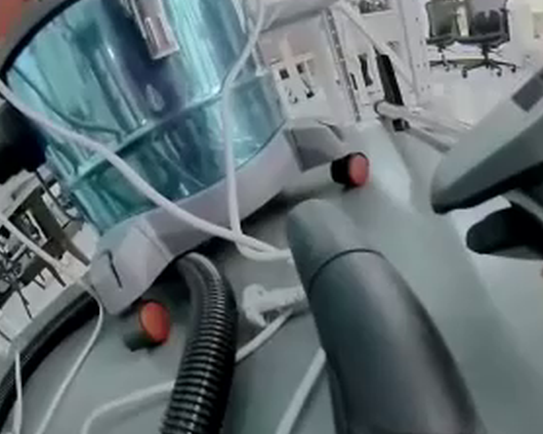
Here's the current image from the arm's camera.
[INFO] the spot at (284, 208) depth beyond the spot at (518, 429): 14.1 in
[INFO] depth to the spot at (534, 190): 3.6 in
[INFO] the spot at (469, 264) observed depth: 7.8 in
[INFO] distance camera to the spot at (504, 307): 5.8 in
